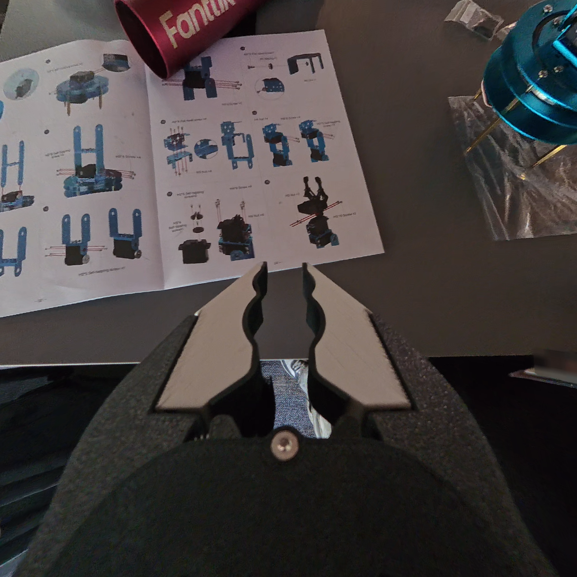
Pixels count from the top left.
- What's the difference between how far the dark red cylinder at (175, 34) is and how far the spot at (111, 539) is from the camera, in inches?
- about 7.4 inches
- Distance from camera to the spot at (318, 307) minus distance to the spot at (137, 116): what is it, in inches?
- about -6.0 inches
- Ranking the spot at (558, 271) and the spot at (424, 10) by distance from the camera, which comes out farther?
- the spot at (424, 10)
